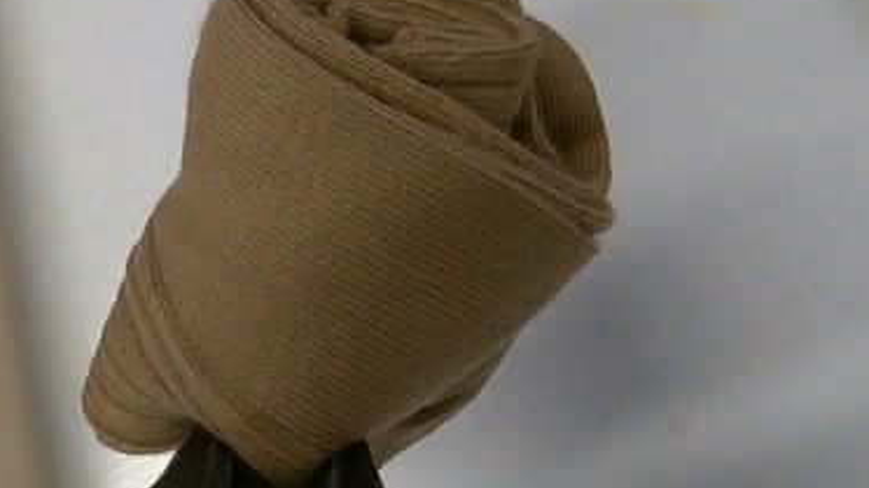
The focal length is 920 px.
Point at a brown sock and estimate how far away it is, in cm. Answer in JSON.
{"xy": [386, 197], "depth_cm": 10.8}
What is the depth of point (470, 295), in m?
0.12
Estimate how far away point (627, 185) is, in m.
0.29
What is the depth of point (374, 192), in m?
0.11
